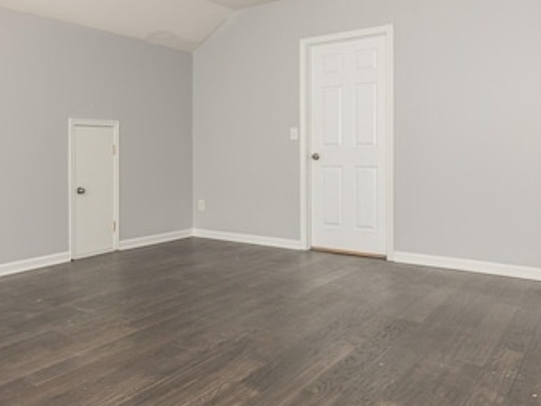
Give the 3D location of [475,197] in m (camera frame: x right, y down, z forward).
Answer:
(1.71, -0.07, 4.80)

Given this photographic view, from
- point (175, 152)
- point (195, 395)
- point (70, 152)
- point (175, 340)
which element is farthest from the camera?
point (175, 152)

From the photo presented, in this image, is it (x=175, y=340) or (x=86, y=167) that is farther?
(x=86, y=167)

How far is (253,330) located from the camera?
3065mm

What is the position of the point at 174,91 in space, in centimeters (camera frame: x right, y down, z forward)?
(-118, -135, 589)

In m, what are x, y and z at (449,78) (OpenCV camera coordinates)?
(1.54, -1.13, 4.82)

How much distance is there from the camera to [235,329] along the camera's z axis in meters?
3.08

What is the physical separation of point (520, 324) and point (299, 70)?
3.18 meters

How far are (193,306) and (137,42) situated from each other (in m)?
3.26

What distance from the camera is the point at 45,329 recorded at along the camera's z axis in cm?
289

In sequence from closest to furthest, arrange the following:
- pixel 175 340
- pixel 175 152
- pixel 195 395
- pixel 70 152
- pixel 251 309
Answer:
pixel 195 395 < pixel 175 340 < pixel 251 309 < pixel 70 152 < pixel 175 152

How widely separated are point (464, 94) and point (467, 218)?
108cm

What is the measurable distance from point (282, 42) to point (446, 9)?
1615mm

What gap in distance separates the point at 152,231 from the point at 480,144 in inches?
134

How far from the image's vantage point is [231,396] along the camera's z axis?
224cm

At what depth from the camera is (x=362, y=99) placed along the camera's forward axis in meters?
5.27

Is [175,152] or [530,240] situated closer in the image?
[530,240]

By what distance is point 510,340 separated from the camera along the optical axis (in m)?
3.17

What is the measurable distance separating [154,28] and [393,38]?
8.02 feet

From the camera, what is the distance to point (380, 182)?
5.24 metres

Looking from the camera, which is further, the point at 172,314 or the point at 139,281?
the point at 139,281

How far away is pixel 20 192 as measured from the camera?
165 inches

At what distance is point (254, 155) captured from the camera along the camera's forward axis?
586 centimetres
